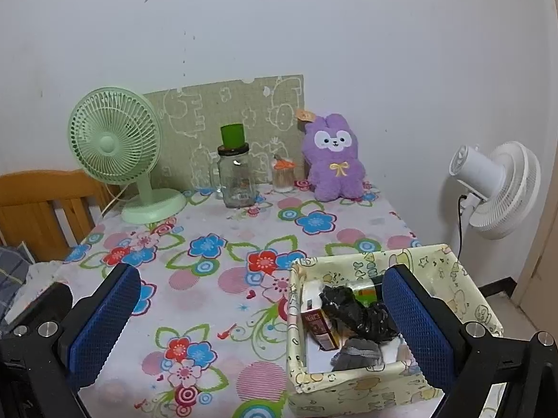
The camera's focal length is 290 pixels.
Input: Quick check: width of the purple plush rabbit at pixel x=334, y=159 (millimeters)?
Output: About 124 mm.
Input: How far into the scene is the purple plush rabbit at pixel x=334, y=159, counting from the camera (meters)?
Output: Estimated at 0.658 m.
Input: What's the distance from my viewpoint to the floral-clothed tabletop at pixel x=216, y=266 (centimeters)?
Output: About 48.2 cm from the camera.
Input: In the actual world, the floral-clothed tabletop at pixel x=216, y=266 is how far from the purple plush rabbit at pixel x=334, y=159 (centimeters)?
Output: approx 36.0 cm
